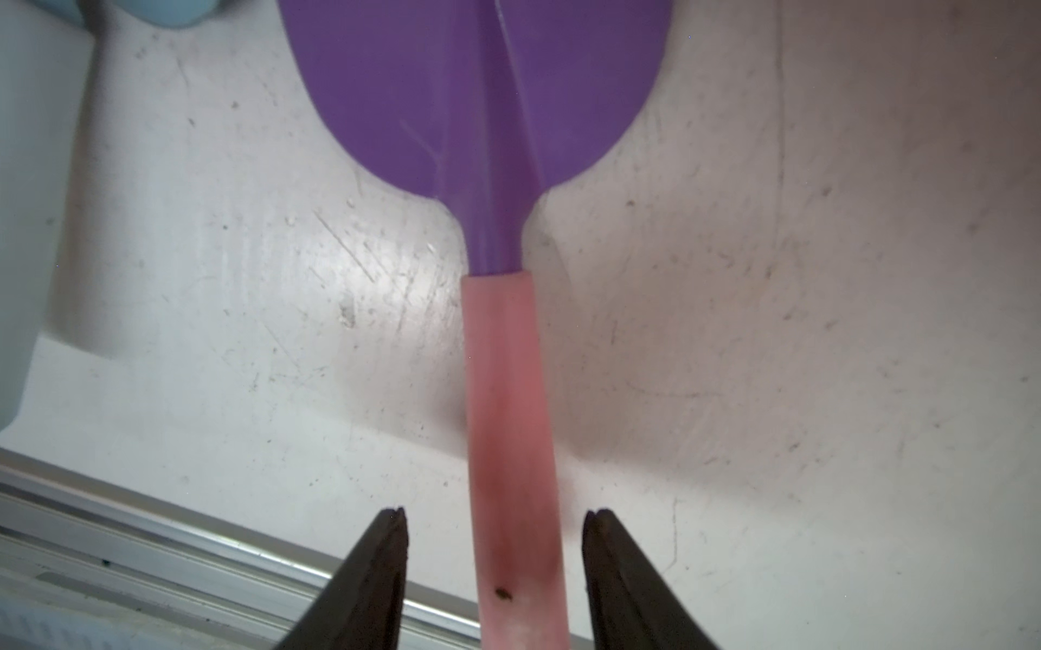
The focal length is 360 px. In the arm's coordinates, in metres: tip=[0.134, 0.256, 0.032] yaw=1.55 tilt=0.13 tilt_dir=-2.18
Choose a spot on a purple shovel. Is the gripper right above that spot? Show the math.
Purple shovel: at (475, 98)
Where the gripper would land: (506, 532)
Offset right in the picture ~ -0.009 m
Offset up in the picture ~ 0.095 m
Picture right, in the arm's axes = (cos(yaw), sin(yaw)) = (cos(1.55), sin(1.55)) = (0.021, 1.000)
Picture up, in the arm's axes = (-sin(yaw), cos(yaw)) = (-1.000, 0.021)
Move = offset right * picture right + offset up * picture up = -0.009 * (0.021, 1.000) + 0.095 * (-1.000, 0.021) = (-0.095, -0.007) m
Goal = tip + move = (0.134, 0.256) + (-0.095, -0.007) = (0.039, 0.249) m
Length of the move = sqrt((-0.095)**2 + (-0.007)**2) = 0.095 m
Lined up (within 0.02 m)? 0.095 >= 0.02, so no
